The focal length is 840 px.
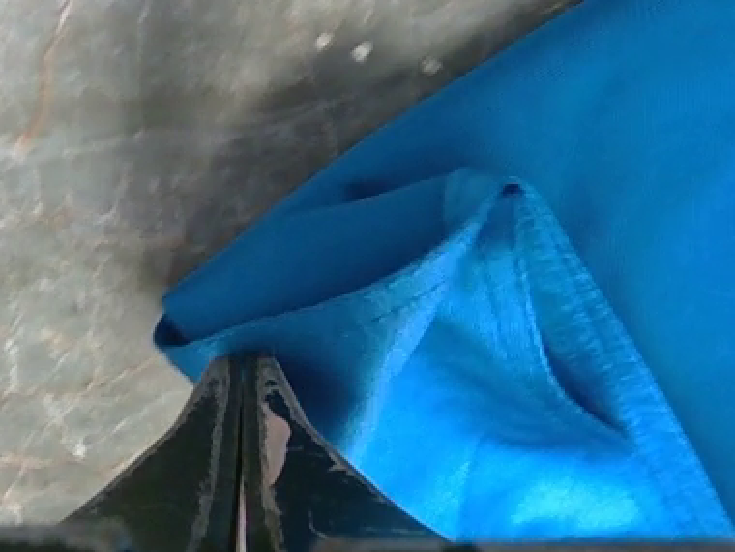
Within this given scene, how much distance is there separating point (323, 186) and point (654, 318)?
89 millimetres

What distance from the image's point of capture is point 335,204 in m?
0.150

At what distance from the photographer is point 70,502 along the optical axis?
0.611 ft

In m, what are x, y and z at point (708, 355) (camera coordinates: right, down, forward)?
(0.080, 0.019, 0.210)

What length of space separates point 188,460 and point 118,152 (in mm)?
74

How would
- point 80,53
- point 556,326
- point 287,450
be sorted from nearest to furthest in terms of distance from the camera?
point 287,450 < point 80,53 < point 556,326

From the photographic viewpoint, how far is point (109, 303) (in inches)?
6.42

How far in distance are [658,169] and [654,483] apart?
3.33 inches

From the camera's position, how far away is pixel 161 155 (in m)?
0.151

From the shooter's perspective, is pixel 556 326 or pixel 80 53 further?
pixel 556 326

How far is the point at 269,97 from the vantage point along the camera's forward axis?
0.494 feet

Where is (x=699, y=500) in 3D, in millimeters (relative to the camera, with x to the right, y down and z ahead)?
(84, 58, 228)

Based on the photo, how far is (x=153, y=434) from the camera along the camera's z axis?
7.17 inches

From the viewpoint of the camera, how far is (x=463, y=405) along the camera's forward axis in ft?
0.601

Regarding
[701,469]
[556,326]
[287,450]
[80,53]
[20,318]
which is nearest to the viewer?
[287,450]

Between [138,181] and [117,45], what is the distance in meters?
0.025

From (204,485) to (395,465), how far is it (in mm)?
100

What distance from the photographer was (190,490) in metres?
0.085

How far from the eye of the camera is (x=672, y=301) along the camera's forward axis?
0.198 m

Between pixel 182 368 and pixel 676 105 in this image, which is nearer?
pixel 182 368

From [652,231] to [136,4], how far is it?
116 mm

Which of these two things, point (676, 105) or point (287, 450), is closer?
point (287, 450)

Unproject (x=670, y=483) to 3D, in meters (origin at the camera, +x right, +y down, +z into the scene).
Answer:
(0.074, 0.052, 0.221)
